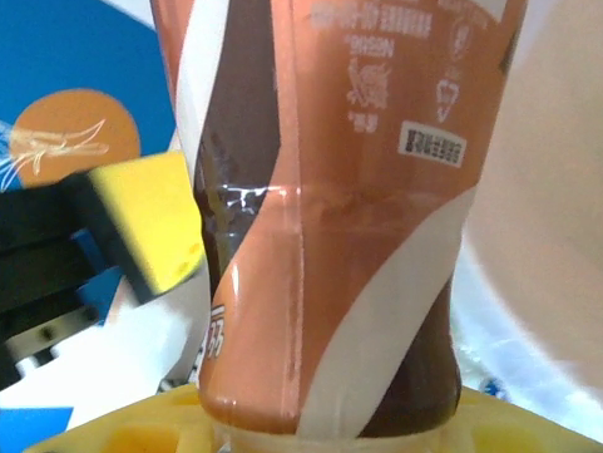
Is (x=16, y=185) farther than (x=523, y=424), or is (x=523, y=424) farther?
(x=16, y=185)

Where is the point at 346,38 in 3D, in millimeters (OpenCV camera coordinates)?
(5, -20, 53)

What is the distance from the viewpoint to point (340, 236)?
0.06m

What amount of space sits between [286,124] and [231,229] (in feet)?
0.05

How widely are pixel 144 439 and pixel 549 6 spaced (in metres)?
0.24

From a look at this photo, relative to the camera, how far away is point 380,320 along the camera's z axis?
0.185ft

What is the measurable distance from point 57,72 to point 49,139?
0.266ft

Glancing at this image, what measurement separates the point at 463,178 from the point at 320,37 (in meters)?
0.03

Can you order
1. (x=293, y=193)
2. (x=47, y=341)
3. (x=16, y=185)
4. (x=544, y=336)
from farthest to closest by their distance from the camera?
(x=16, y=185), (x=47, y=341), (x=544, y=336), (x=293, y=193)

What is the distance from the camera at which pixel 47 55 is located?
1.906 feet

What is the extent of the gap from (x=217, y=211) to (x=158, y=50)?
0.67 metres

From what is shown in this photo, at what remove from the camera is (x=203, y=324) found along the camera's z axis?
2.629 ft

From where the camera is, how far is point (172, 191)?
0.618 ft

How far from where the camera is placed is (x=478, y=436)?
6.9 cm

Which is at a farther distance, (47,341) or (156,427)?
(47,341)

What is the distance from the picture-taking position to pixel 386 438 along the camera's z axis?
5.6 cm

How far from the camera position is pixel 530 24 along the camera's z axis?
21.5cm

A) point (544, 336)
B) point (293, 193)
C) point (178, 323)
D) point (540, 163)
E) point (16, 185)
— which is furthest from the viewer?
point (178, 323)

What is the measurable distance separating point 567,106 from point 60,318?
0.26m

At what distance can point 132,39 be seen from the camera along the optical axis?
63.7cm

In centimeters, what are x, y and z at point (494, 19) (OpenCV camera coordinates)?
(2.4, -2.6, 6.1)

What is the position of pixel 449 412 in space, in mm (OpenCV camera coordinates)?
(19, 24, 64)
